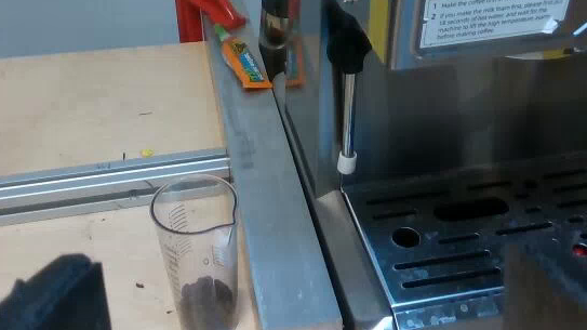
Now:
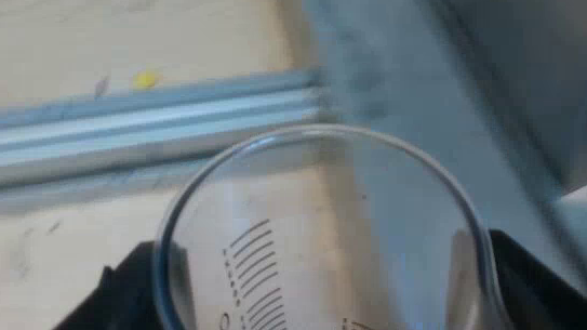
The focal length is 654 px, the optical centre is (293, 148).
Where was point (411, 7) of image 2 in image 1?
[272, 119]
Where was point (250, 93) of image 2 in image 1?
[196, 159]
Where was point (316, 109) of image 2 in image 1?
[225, 166]
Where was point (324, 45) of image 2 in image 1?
[229, 137]
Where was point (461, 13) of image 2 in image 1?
[293, 122]
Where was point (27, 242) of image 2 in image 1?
[89, 227]
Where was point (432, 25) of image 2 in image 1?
[280, 128]
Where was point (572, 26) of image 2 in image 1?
[313, 131]
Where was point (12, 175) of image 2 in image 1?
[84, 196]
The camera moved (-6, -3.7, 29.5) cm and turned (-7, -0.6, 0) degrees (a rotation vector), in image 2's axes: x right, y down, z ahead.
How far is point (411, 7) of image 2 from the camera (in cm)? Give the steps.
In image 1: (272, 119)
Lens distortion: small
With the camera's turn undone = (272, 119) rotated by (7, 0.6, 0) degrees = (279, 38)
Disparity in x = 279 - 411 = -132 px
Pixels from centre = 279 - 293 = -14 px
Depth = (focal length * move right - pixels from centre * move ahead) / disparity = (654 * (-6) - (-14) * 29.5) / (-132) = (-3924 - (-413)) / (-132) = -3511 / (-132) = 26.6 cm
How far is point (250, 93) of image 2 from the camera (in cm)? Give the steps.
In image 1: (196, 159)
Lens distortion: small
With the camera's turn undone = (196, 159) rotated by (7, 0.6, 0) degrees = (202, 79)
Disparity in x = 202 - 250 = -48 px
Pixels from centre = 202 - 293 = -91 px
Depth = (focal length * move right - pixels from centre * move ahead) / disparity = (654 * (-6) - (-91) * 29.5) / (-48) = (-3924 - (-2684.5)) / (-48) = -1239.5 / (-48) = 25.8 cm
